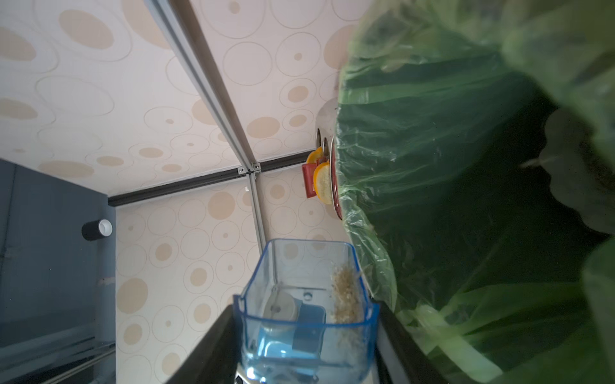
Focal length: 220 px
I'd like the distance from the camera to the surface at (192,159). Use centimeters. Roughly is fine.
approx. 72 cm

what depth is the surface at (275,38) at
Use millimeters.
approx. 428 mm

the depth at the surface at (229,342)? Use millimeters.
approx. 77 mm

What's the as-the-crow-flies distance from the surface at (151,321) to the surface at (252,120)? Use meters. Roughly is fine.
approx. 0.71 m

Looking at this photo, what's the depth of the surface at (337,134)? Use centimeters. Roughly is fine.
approx. 19 cm

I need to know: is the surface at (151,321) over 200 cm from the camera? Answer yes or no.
no

